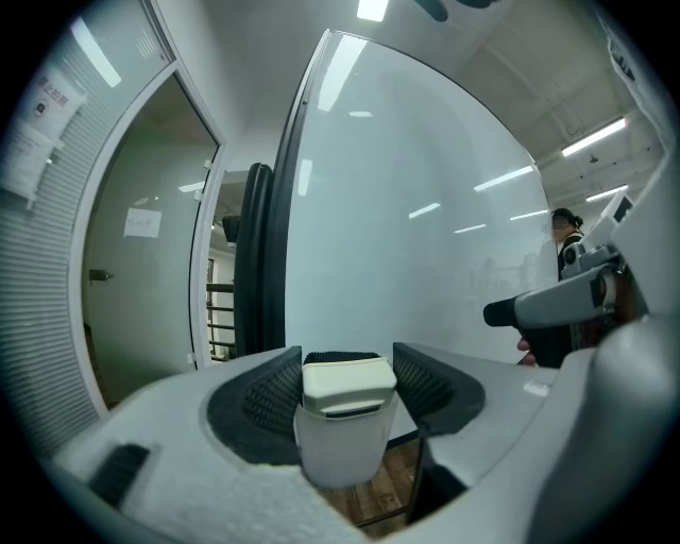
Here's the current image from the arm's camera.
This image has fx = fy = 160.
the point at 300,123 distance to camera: 0.136 m.
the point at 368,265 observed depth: 0.149 m.
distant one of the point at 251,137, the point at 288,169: The point at 251,137.
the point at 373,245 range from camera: 0.151 m.
